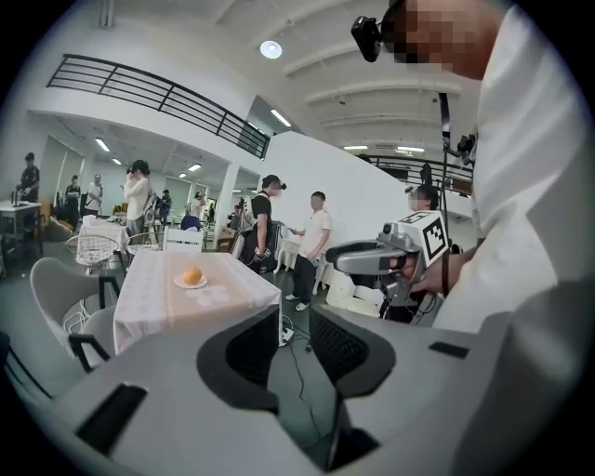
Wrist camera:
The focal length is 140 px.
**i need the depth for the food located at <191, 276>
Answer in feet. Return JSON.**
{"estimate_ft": 1.7}

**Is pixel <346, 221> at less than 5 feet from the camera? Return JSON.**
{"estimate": false}

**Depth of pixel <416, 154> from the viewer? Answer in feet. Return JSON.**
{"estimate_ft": 15.8}

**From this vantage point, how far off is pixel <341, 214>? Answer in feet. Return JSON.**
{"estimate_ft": 8.3}

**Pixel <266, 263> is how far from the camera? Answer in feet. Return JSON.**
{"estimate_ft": 9.1}

